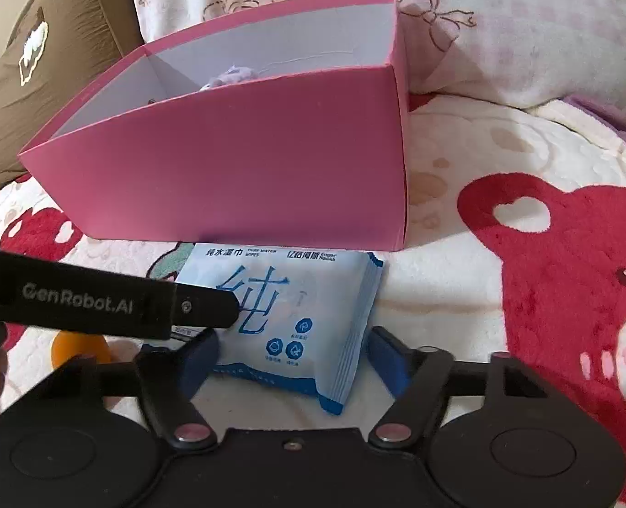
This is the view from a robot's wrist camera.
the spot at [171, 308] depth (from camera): 0.108 m
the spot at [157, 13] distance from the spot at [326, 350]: 0.442 m
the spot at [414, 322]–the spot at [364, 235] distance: 0.053 m
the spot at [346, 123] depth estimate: 0.126 m
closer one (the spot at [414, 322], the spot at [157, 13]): The spot at [414, 322]
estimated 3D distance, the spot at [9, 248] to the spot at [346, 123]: 0.443 m
